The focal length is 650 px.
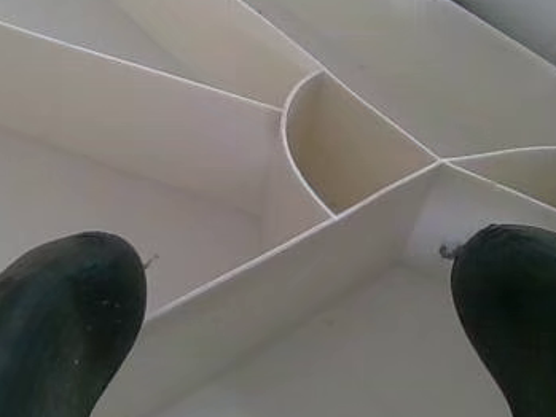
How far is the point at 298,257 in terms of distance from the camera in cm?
15.1

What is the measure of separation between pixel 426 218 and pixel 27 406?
130 millimetres

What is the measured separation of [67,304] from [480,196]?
0.121 m

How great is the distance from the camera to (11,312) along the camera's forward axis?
2.65 inches

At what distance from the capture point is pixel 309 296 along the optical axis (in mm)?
159

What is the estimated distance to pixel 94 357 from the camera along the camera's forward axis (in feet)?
0.271

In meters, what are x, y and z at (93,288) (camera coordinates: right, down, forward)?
(-0.024, 0.010, 0.081)

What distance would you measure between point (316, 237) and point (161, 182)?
0.203 ft

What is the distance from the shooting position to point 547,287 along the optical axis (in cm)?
8.1

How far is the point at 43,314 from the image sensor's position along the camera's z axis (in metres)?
0.070

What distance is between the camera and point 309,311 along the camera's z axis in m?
0.160

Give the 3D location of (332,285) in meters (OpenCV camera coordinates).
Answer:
(0.013, 0.019, 0.162)

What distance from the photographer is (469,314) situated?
0.098 m

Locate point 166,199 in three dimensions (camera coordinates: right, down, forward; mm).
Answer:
(-33, -3, 188)

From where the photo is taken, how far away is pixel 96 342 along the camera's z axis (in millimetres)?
82
